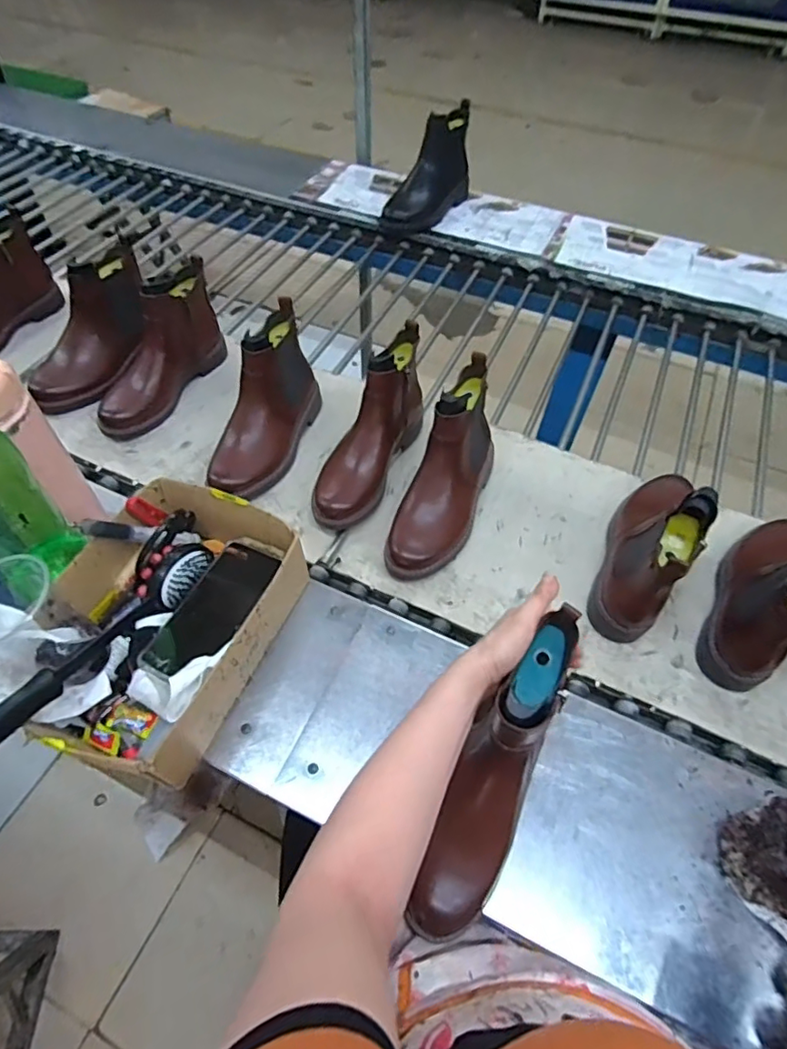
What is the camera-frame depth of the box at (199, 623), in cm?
60.2
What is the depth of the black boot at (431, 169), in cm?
116.3
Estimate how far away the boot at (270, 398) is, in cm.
79.9
